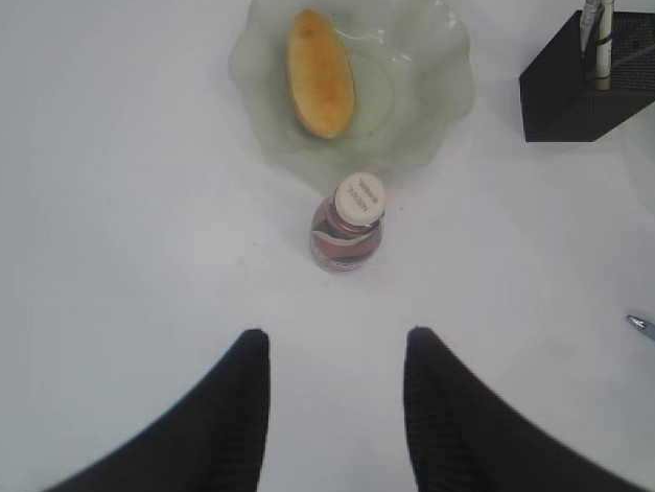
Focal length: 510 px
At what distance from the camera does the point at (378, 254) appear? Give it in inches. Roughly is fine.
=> 19 inches
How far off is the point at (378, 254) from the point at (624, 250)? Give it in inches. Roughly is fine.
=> 9 inches
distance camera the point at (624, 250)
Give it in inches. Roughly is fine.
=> 19 inches
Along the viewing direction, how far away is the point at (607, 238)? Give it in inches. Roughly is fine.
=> 19 inches
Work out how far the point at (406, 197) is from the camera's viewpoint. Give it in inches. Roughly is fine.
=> 19 inches
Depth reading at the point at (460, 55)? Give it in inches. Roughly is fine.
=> 18 inches
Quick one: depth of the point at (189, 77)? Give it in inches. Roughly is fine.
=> 20 inches
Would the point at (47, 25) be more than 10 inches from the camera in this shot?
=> yes
